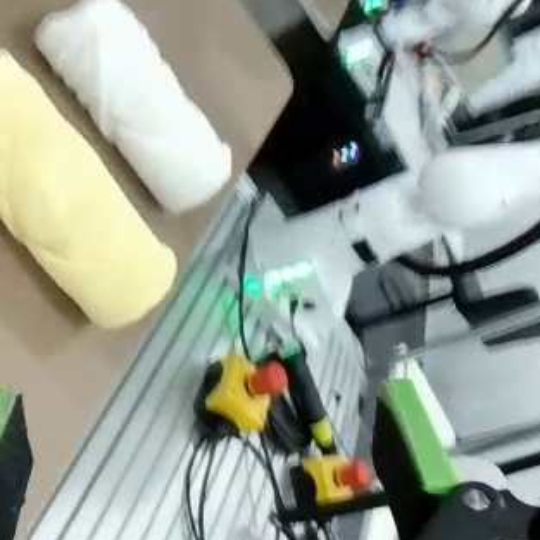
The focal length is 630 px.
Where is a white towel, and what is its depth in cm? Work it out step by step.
Position in the image: (95, 40)
Edge pixels: (70, 9), (210, 196)
Apparent size = √((210 - 70)² + (196 - 9)²) = 234 px
Real size ≈ 20.6 cm
Distance = focal length · real size / apparent size = 630 · 20.6 / 234 = 55.5 cm
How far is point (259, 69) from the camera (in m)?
0.922
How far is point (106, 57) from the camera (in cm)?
51.4
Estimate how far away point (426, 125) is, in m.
2.140
